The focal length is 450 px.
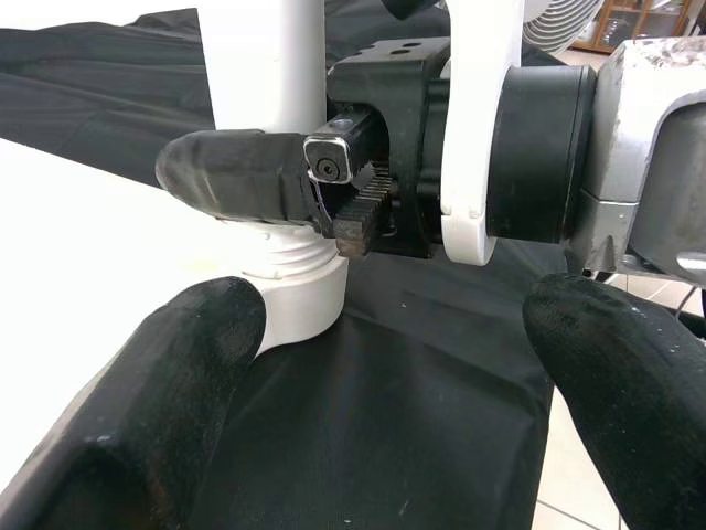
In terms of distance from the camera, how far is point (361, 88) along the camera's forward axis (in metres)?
0.110

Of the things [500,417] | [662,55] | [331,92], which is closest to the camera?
[662,55]

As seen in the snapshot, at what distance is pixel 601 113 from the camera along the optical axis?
0.302 ft

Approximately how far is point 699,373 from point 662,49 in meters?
0.062

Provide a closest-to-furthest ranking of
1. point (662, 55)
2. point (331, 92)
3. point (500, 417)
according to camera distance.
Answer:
point (662, 55), point (331, 92), point (500, 417)

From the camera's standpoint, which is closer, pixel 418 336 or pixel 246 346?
pixel 246 346

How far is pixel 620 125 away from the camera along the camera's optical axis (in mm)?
85

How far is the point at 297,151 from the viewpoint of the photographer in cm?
11.4

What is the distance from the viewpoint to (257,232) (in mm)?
147

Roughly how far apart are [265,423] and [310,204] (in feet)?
0.295

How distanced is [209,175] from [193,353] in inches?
2.85

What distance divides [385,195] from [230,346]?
5.2 cm

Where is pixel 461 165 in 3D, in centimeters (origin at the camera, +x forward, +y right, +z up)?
(9.6, 2.3, 2.1)

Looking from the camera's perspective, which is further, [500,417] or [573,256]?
[500,417]

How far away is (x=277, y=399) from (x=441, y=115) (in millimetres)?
120

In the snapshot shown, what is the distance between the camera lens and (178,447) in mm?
61

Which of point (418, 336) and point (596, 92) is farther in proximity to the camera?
point (418, 336)

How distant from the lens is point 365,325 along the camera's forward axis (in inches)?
7.89

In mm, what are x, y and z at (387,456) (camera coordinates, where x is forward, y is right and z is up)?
(153, 11, -66)

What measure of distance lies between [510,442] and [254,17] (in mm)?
159

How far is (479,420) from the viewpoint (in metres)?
0.166

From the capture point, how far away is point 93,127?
0.367 meters

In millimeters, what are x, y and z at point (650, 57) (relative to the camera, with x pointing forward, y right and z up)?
(85, 57, 40)
